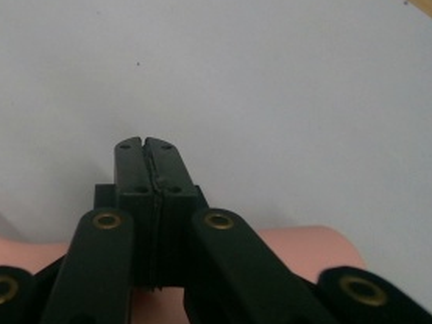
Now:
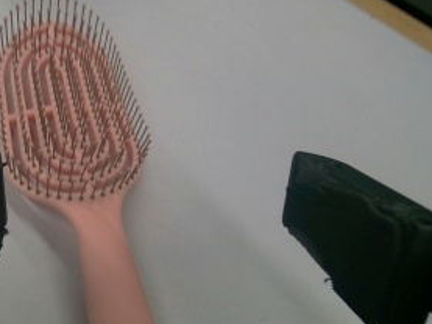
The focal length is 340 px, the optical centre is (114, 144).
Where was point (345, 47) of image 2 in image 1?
[368, 76]
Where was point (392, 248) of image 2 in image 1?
on the gripper
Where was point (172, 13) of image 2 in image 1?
[54, 48]
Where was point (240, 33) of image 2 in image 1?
[187, 76]
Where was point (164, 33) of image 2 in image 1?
[31, 104]
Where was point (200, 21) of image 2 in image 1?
[110, 58]
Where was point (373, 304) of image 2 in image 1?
on the gripper
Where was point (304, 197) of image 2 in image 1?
on the gripper
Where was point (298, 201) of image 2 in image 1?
on the gripper
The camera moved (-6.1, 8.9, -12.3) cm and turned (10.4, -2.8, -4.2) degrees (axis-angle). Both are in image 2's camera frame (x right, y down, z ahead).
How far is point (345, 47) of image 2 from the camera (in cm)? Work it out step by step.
Match in image 1: (368, 76)
Lens distortion: small
Corrected for the turn = (368, 76) rotated by (-10.4, 2.8, 4.2) degrees = (393, 157)
Parallax in y = 157 - 47 = 110 px
Pixels from centre = 157 - 144 = 13 px
Depth = (focal length * move down - pixels from centre * move ahead) / parallax = (340 * 8.9 - 13 * (-12.3)) / 110 = (3026 - (-159.9)) / 110 = 3185.9 / 110 = 29.0 cm
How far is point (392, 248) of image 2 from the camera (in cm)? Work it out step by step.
Match in image 1: it moves with the camera, so can't triangulate
Estimated depth ~ 6.3 cm
